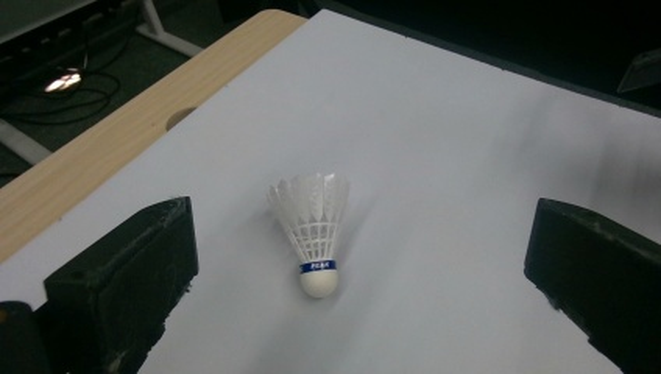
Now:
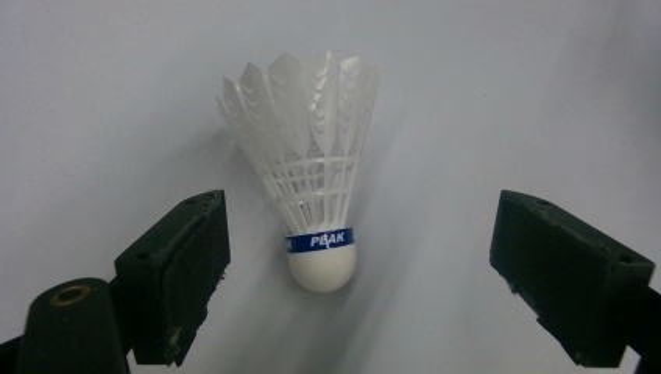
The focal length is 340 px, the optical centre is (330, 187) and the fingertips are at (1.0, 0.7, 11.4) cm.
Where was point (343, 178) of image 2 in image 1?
[328, 233]
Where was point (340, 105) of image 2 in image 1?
[325, 197]
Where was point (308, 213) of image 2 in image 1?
[310, 252]
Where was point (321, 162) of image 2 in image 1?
[316, 225]
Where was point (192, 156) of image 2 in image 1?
[251, 225]
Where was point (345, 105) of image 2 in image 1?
[327, 196]
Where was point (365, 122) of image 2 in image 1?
[340, 205]
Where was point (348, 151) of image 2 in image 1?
[330, 220]
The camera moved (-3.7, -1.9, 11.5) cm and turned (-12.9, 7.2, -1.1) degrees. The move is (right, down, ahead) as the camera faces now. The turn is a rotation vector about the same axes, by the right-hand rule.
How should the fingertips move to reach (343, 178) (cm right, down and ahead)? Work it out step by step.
In image 1: (328, 233)
Lens distortion: small
Without the rotation = (328, 233) rotated by (12.9, -7.2, 1.1) degrees = (285, 156)
Shift in x = 285 - 343 = -58 px
Pixels from centre = 285 - 330 = -45 px
Depth = (focal length * move right - pixels from centre * move ahead) / shift = (340 * (-3.7) - (-45) * 11.5) / (-58) = (-1258 - (-517.5)) / (-58) = -740.5 / (-58) = 12.8 cm
Right of the camera = (x - centre x) * depth / focal length = (343 - 330) * 12.8 / 340 = 0.5 cm
Down from the camera = (y - centre y) * depth / focal length = (178 - 187) * 12.8 / 340 = -0.3 cm
Offset = (right, down, depth) - fingertips = (0.5, -0.3, 12.8) - (1.0, 0.7, 11.4) = (-0.5, -1.0, 1.4) cm
Between the fingers? no
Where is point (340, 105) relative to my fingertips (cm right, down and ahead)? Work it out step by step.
In image 1: (325, 197)
Lens distortion: small
Without the rotation = (325, 197) rotated by (12.9, -7.2, 1.1) degrees = (282, 119)
Shift in x = 282 - 340 = -58 px
Pixels from centre = 282 - 330 = -48 px
Depth = (focal length * move right - pixels from centre * move ahead) / shift = (340 * (-3.7) - (-48) * 11.5) / (-58) = (-1258 - (-552)) / (-58) = -706 / (-58) = 12.2 cm
Right of the camera = (x - centre x) * depth / focal length = (340 - 330) * 12.2 / 340 = 0.4 cm
Down from the camera = (y - centre y) * depth / focal length = (105 - 187) * 12.2 / 340 = -2.9 cm
Offset = (right, down, depth) - fingertips = (0.4, -2.9, 12.2) - (1.0, 0.7, 11.4) = (-0.6, -3.6, 0.8) cm
Between the fingers? no
